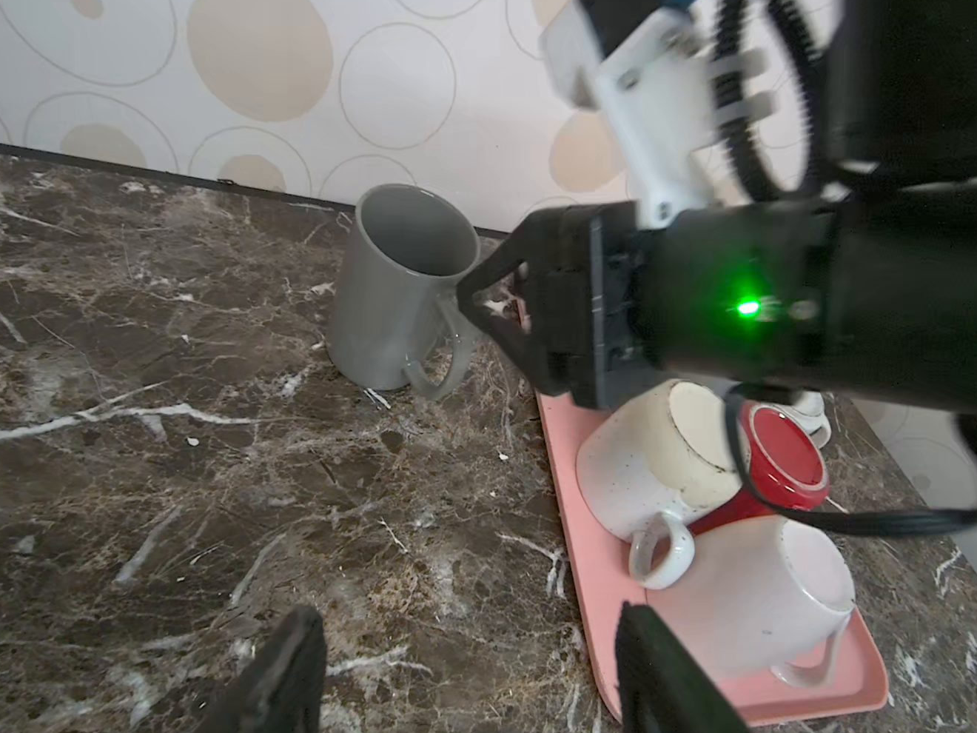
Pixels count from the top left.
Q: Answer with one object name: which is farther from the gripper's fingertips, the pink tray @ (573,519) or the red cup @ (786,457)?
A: The red cup.
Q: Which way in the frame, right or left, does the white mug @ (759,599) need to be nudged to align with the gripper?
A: Left.
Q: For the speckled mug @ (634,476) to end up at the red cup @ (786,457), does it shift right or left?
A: Right.
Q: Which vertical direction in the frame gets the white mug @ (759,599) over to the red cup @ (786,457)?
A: Up.
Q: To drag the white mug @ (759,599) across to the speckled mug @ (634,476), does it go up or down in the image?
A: Up.
